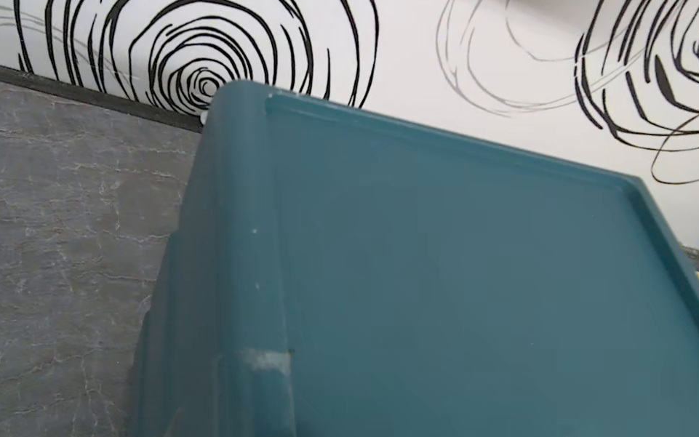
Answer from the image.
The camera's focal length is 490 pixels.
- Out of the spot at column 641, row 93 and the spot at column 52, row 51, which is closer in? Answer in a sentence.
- The spot at column 52, row 51 sits closer.
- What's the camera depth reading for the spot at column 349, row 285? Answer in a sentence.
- I'd estimate 0.127 m.
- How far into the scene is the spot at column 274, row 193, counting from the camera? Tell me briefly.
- About 0.123 m from the camera.
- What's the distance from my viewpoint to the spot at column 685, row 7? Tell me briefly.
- Approximately 0.475 m.
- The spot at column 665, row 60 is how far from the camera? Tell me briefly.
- 0.515 m from the camera.
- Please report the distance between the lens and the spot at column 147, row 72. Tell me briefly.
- 0.424 m.
